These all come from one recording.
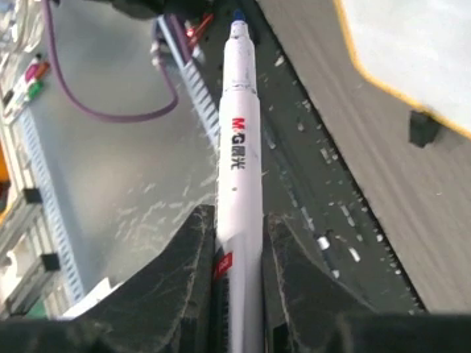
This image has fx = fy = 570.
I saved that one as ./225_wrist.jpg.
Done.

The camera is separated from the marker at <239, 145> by five inches.
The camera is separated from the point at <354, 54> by seventeen inches.
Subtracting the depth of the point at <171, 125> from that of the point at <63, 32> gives eight inches.
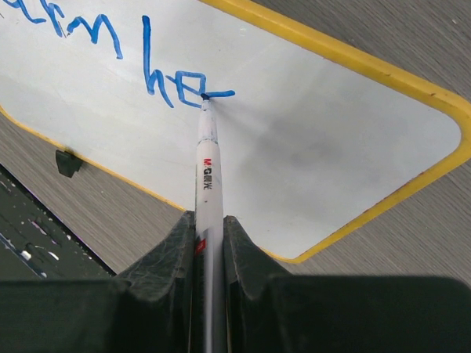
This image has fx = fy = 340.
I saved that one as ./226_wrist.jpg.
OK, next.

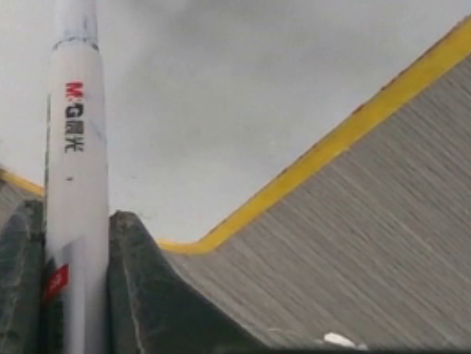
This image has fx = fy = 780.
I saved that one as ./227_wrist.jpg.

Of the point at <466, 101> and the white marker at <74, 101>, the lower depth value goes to the white marker at <74, 101>.
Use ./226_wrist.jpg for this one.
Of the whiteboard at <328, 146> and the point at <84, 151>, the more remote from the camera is the point at <84, 151>.
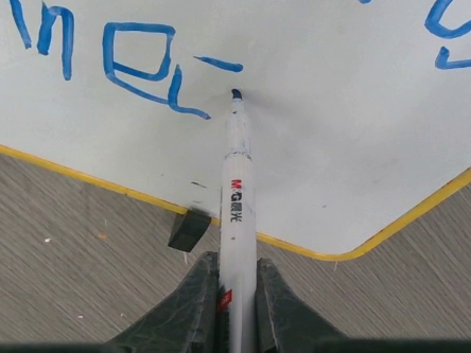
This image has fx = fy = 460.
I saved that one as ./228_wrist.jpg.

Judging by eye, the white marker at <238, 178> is five inches from the camera.
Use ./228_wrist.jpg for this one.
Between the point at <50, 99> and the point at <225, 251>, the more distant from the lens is the point at <50, 99>.
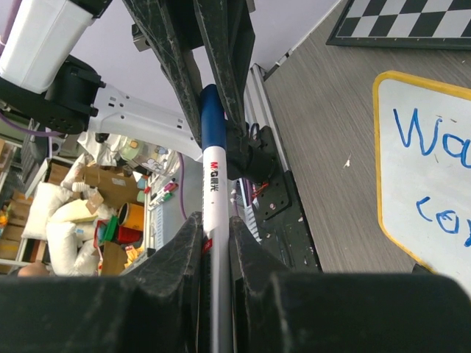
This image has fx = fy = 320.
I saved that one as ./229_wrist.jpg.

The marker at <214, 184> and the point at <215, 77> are two inches apart.
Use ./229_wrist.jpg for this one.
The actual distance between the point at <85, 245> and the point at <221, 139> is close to one hundred twenty-nine inches.
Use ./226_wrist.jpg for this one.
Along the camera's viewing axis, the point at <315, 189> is eight inches out.
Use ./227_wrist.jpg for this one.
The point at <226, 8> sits seven inches from the camera.
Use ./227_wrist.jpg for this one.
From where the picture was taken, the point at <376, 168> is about thirteen inches away.
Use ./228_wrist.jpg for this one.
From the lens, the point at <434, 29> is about five inches away.
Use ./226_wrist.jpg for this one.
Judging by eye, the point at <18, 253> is fourteen inches from the camera.
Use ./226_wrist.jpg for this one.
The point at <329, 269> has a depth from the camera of twelve inches.
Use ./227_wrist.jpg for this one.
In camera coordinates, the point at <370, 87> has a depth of seven inches.
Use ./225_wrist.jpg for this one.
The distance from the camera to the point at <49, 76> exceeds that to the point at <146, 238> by seven inches.
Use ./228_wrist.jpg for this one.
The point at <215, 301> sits four inches from the camera.
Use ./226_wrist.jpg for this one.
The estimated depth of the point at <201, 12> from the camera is five inches.
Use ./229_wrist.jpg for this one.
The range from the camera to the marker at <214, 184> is five inches.
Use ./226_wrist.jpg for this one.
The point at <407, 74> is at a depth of five inches.
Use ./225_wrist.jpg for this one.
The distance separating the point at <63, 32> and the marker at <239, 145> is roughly thirty-two inches.
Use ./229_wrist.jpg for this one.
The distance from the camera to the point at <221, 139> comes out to six inches.
